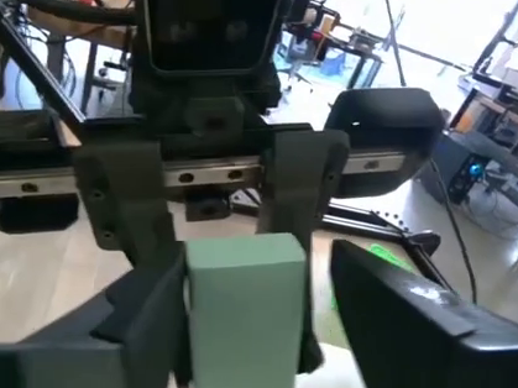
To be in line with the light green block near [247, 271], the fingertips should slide 0.6cm left.
